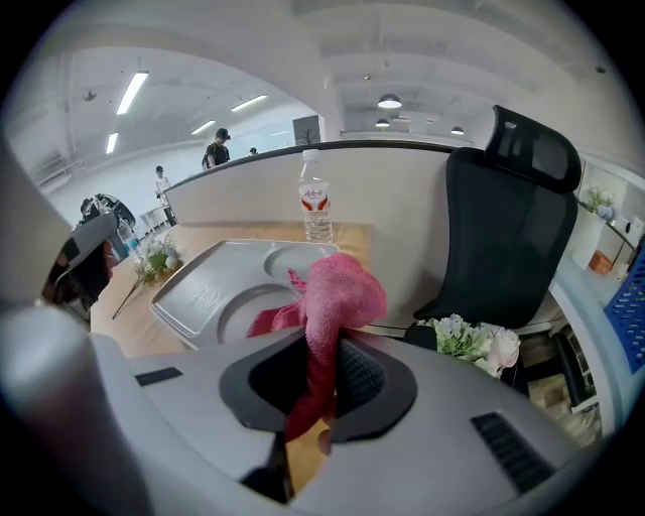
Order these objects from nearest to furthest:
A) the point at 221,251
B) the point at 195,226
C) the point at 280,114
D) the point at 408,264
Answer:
the point at 221,251, the point at 408,264, the point at 195,226, the point at 280,114

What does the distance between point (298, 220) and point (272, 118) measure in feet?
17.34

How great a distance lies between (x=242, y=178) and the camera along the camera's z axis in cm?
50.6

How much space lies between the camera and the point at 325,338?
88 mm

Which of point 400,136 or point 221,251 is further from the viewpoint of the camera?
point 400,136

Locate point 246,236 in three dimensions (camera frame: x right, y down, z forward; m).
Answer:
(-0.270, -0.058, 0.493)

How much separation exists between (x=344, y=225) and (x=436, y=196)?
0.30 m

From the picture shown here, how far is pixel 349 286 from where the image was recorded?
0.10 m

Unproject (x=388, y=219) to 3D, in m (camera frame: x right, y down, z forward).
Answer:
(0.202, -0.107, 0.457)

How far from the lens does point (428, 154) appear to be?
1.046ft

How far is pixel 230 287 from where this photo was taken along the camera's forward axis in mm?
178

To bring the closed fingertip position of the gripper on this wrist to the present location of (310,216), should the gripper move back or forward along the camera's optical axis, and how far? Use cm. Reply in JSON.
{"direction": "forward", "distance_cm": 20.8}

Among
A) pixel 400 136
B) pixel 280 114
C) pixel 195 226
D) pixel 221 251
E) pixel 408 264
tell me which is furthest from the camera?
pixel 400 136

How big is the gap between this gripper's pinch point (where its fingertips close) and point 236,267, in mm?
169

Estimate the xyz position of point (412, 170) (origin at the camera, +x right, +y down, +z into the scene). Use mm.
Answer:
(243, -227, 358)

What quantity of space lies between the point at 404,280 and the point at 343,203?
1.291ft

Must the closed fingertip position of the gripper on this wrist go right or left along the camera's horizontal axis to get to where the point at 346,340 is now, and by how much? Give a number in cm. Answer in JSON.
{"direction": "right", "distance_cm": 2.0}

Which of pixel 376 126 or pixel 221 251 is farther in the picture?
pixel 376 126

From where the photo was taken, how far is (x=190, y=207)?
0.67m

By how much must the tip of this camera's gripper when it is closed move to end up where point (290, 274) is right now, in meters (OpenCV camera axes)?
(-0.036, -0.026, 0.083)

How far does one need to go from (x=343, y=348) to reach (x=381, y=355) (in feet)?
0.09

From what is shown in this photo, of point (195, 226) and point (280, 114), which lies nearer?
point (195, 226)

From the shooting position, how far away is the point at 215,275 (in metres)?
0.20

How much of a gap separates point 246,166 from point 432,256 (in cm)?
74.5

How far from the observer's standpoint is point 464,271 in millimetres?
342

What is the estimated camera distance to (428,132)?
377.9 centimetres

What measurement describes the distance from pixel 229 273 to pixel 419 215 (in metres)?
0.51
